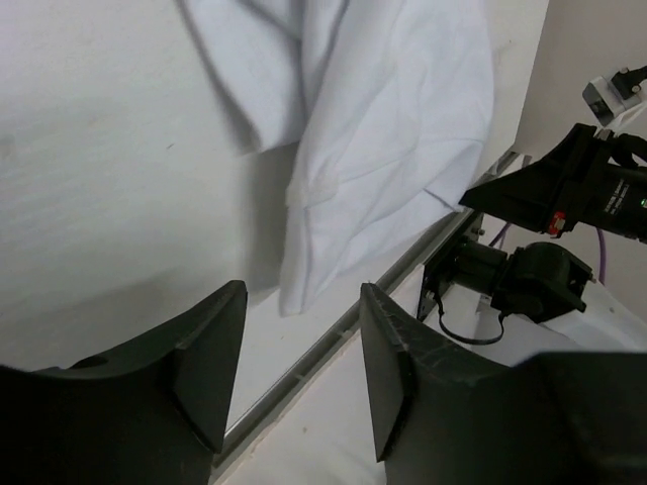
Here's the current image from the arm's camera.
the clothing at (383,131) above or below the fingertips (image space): above
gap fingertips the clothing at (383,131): 0.11 m
